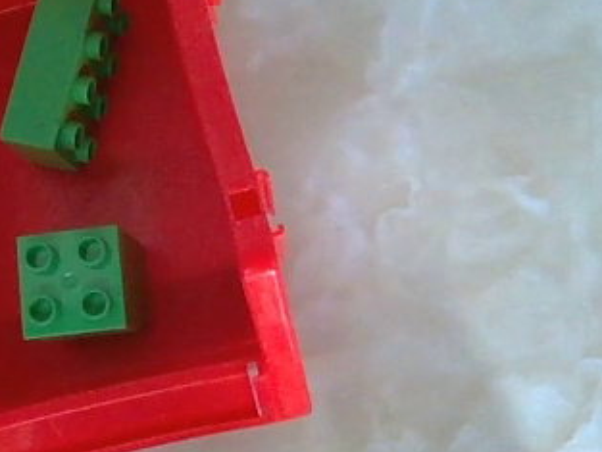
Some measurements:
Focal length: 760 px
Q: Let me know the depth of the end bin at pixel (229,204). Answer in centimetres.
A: 18.8 cm
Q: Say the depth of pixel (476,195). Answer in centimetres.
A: 26.9 cm
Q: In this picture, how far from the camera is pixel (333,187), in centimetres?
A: 27.0 cm
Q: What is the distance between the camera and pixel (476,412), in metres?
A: 0.255 m
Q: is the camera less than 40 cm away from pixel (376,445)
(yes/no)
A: Yes
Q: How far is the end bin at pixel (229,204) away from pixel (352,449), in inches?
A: 4.3 in
